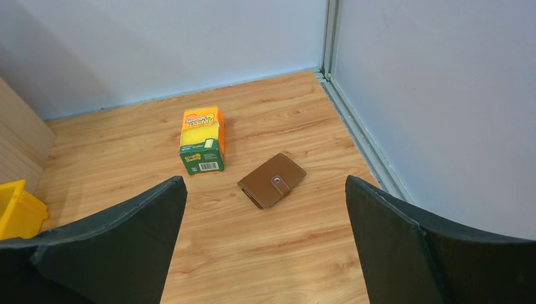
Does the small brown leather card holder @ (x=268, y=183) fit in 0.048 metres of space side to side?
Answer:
No.
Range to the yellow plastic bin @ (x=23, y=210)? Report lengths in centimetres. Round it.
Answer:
45
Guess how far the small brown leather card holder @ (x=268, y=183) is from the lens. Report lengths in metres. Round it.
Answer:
0.49
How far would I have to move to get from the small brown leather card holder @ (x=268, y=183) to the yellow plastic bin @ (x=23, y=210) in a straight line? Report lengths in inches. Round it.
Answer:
16
